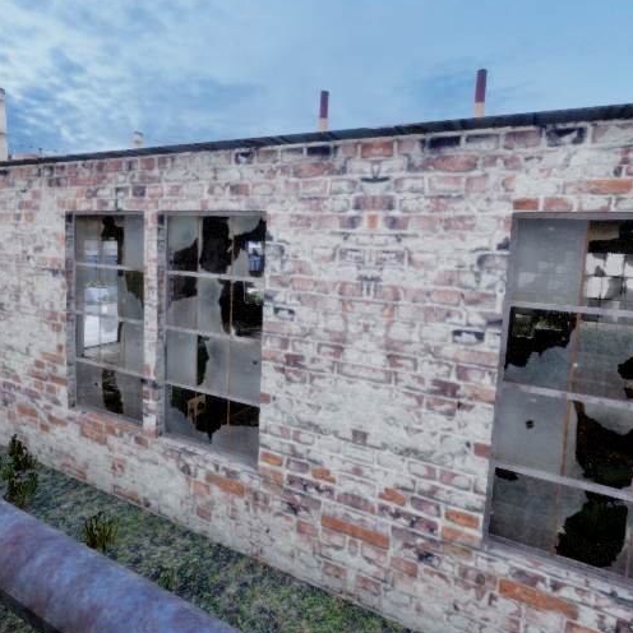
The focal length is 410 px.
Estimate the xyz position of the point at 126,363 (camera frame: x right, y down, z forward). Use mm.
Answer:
(-5865, 1399, 12853)

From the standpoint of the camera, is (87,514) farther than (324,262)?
Yes

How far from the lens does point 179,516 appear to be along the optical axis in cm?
585

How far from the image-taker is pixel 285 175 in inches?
175

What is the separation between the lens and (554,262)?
179ft

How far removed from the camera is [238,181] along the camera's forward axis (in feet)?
15.5

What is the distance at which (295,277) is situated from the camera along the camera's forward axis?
14.9 ft

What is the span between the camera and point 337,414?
4.52 metres

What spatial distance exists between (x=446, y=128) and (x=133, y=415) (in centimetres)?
846

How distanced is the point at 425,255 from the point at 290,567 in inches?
157

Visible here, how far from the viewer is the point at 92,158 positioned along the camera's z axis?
5750 millimetres

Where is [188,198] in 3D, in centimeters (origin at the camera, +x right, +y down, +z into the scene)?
(-162, -151, 511)

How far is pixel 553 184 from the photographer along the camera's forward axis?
3325mm

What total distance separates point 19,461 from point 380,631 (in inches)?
242

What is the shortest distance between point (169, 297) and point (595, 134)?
5.12 meters

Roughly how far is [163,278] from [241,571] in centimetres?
380

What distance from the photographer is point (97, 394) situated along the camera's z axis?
10152 millimetres

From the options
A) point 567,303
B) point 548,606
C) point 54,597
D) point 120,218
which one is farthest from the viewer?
point 567,303

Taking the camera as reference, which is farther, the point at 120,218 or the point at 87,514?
the point at 120,218

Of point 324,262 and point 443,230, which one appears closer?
point 443,230

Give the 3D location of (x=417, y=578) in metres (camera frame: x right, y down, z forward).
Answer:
(1.04, 2.66, 4.34)

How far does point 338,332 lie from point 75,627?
311 cm

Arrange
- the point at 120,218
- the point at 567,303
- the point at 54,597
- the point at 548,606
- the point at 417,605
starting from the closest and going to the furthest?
the point at 54,597 → the point at 548,606 → the point at 417,605 → the point at 120,218 → the point at 567,303
